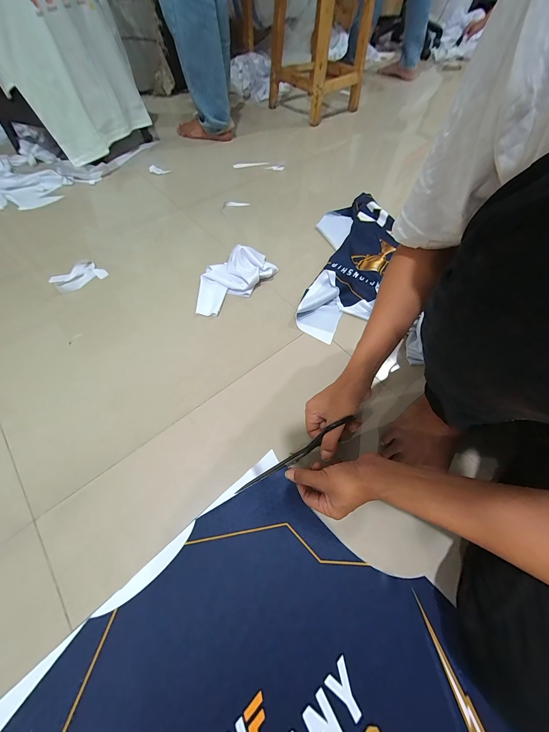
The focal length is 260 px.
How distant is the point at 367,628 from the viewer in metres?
0.35

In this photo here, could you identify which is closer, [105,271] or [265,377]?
[265,377]

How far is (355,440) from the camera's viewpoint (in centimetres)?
47.0

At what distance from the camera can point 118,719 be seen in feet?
0.98

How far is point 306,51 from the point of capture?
5.988ft

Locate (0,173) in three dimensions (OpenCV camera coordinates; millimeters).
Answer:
(-819, -577, 788)

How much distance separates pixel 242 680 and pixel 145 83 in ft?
6.01

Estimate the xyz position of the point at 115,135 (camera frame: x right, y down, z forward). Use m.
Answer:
(-0.513, -0.744, 0.851)

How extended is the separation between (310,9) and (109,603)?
287.5 centimetres

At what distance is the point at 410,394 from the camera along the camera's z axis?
517 millimetres

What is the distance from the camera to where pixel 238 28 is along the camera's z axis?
1.32 m

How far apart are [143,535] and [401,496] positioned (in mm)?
363

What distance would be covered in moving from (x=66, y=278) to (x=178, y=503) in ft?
1.90

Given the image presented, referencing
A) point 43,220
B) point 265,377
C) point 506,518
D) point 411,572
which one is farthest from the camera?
point 43,220

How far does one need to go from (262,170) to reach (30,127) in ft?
2.52

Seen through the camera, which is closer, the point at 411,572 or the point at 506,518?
the point at 506,518

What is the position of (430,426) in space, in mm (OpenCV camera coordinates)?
(260, 101, 439)

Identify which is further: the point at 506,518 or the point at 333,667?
the point at 333,667

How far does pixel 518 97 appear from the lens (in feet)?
0.60

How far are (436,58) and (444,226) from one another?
8.106ft

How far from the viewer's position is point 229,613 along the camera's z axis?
0.35m

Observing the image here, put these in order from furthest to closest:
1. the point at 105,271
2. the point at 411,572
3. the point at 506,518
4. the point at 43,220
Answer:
the point at 43,220, the point at 105,271, the point at 411,572, the point at 506,518

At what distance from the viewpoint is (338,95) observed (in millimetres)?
1204
